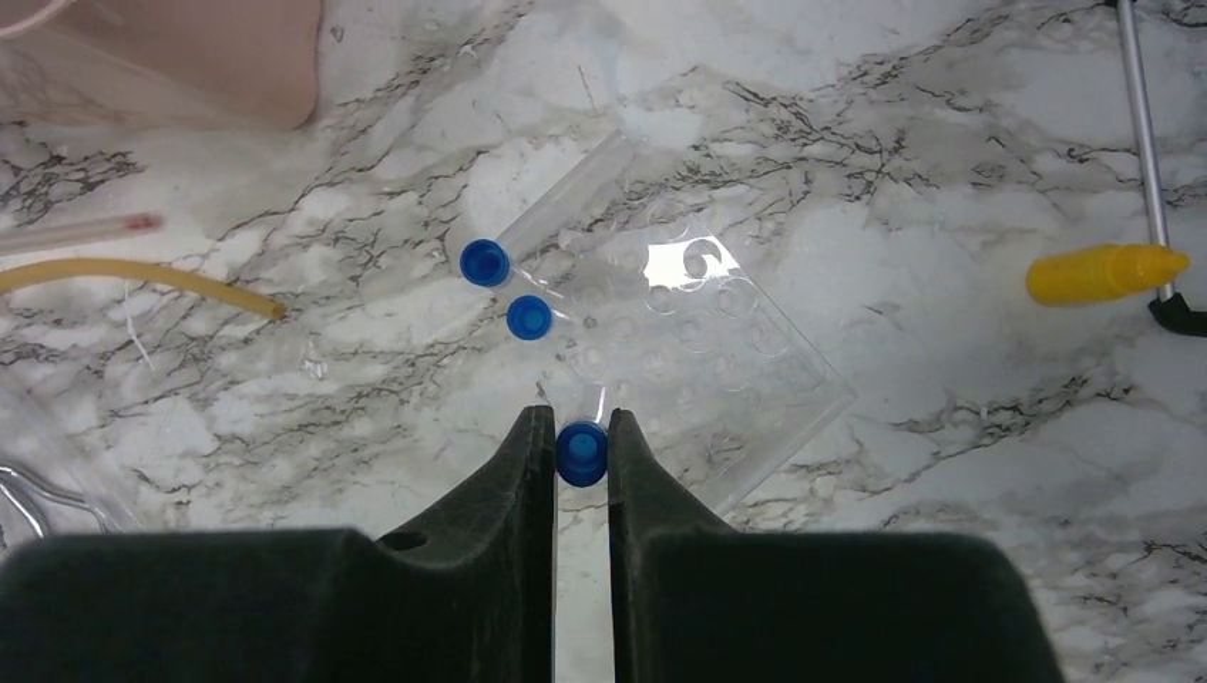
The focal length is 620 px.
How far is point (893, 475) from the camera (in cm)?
26.0
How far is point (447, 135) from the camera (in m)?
0.264
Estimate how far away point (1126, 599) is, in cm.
25.7
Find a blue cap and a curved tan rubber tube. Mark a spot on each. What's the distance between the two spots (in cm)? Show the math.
Blue cap: at (580, 447), depth: about 13.0 cm
Curved tan rubber tube: at (60, 269), depth: about 26.9 cm
Offset in the image plane: about 24.1 cm
Depth offset = 26.9 - 13.0 = 13.9 cm
Total distance = sqrt(offset in the image plane^2 + depth offset^2) = sqrt(24.1^2 + 13.9^2) = 27.8 cm
